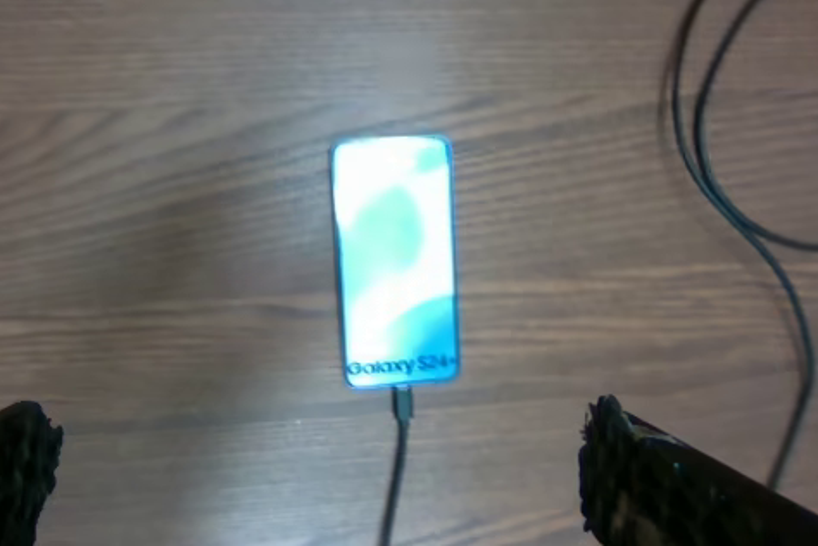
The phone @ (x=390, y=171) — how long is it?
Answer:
I'd put the phone @ (x=390, y=171) at 6.2 inches.
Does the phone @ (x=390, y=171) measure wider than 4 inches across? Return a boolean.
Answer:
False
